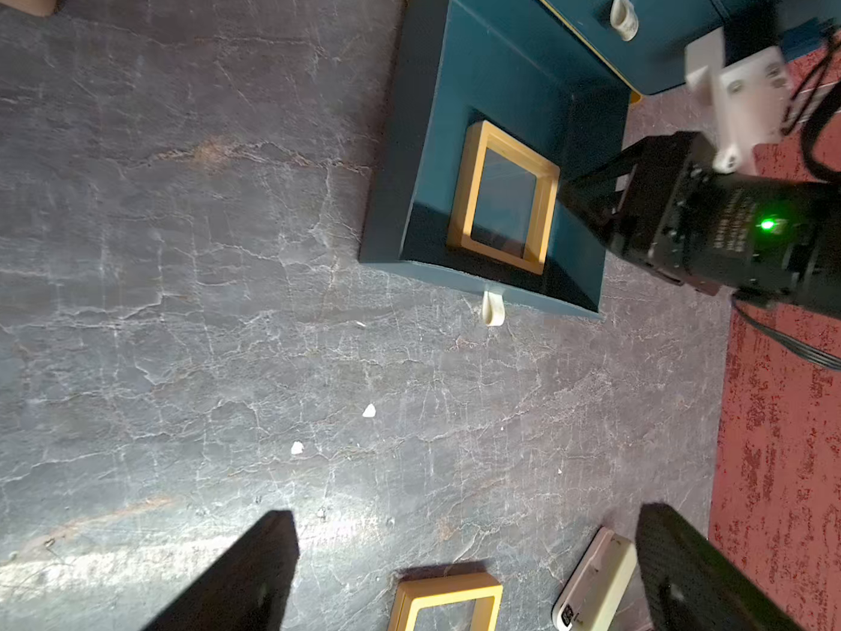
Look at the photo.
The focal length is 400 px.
To face the pale green cylinder head-on, the arm should shift in its camera frame down.
Lining my fingers up with the pale green cylinder takes a sideways move of 121 millimetres to the right.
Along the camera's viewing axis, the pale green cylinder is 383 millimetres out.
